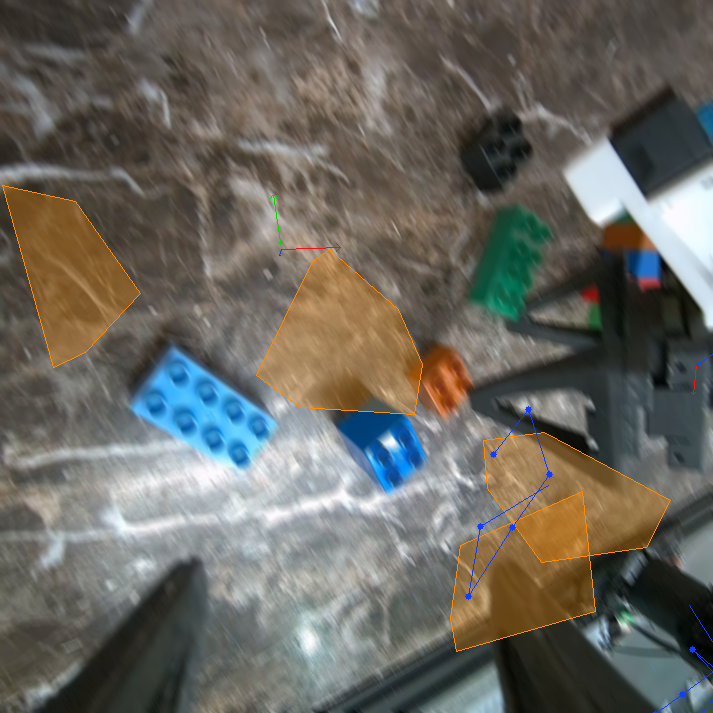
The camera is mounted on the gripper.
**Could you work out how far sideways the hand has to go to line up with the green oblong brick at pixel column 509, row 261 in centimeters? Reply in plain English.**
I'd say 11 cm right.

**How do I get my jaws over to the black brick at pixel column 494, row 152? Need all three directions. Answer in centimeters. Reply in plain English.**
9 cm right, 8 cm up and 20 cm forward to reach the black brick at pixel column 494, row 152.

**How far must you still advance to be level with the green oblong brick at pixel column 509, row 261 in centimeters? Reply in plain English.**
It's 20 cm.

